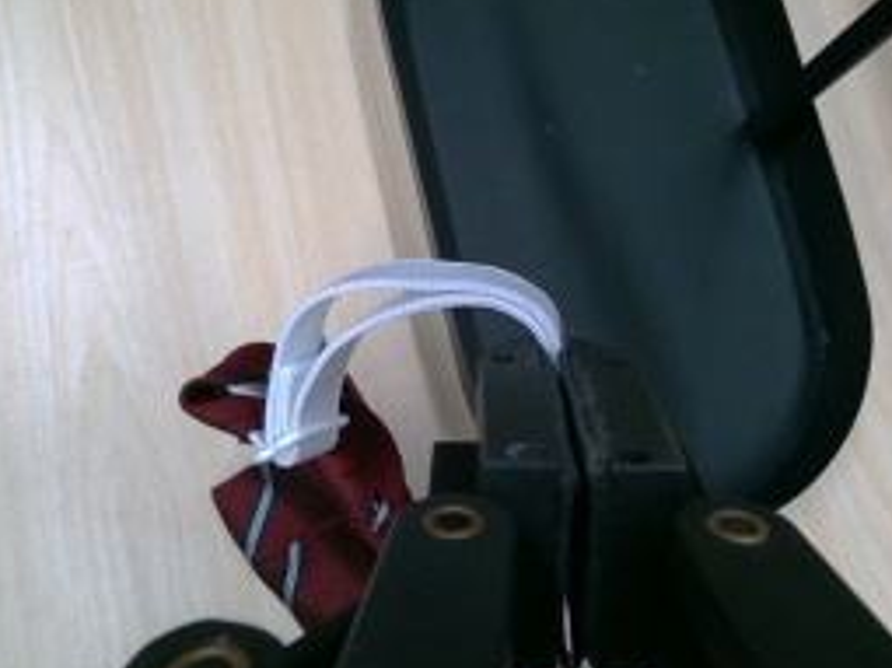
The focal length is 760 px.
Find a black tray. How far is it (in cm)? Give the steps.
Position in the image: (592, 40)
Edges: (440, 248), (827, 151)
Size in pixels = √((827 - 440)² + (248 - 151)²) = 399 px
True size ≈ 15.3 cm
Depth = focal length · true size / size in pixels = 760 · 15.3 / 399 = 29.1 cm
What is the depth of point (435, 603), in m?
0.061
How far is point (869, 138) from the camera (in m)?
0.328
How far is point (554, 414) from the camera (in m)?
0.088
